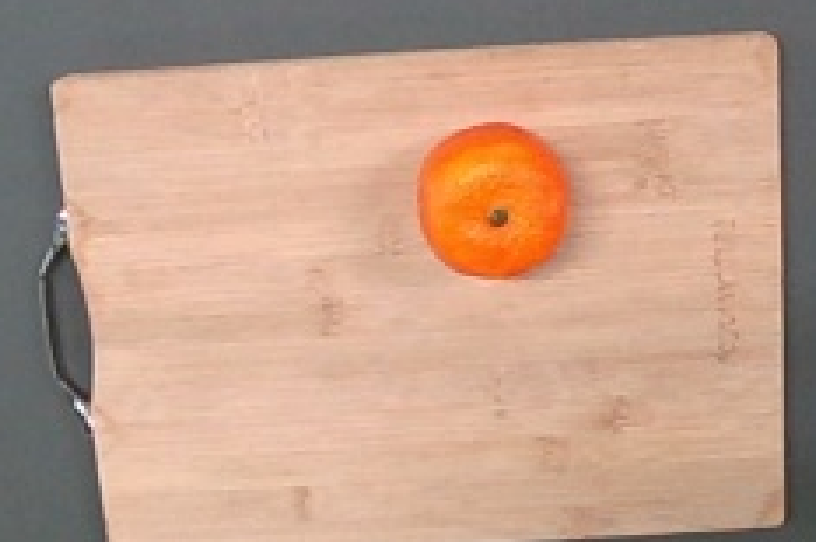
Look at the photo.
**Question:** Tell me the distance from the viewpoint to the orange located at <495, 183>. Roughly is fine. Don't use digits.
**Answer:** Fifty-seven centimetres.

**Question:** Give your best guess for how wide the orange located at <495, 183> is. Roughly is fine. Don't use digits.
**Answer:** Six centimetres.

